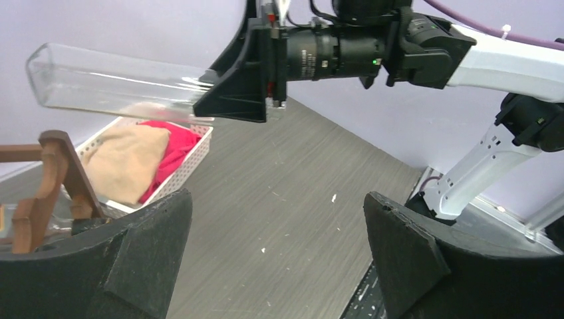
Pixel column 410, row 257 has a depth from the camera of 9.5 cm.
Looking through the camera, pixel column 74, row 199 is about 43.9 cm away.
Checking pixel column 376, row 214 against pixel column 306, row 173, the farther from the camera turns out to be pixel column 306, row 173.
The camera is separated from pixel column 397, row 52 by 29.1 cm.
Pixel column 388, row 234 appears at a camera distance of 11.3 cm.
